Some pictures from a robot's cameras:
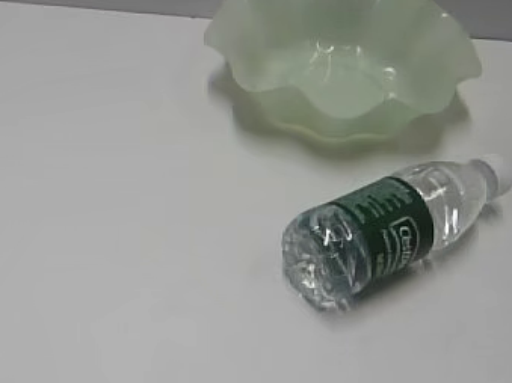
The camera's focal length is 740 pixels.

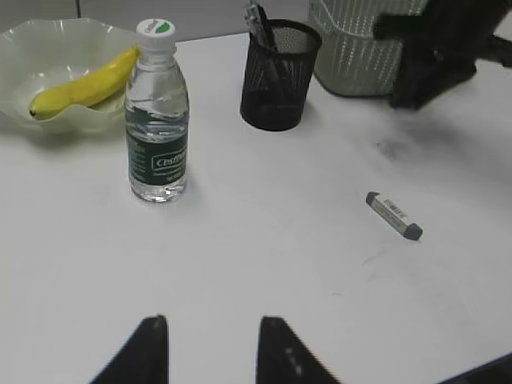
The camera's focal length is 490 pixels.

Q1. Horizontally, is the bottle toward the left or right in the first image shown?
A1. right

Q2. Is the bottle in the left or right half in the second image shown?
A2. left

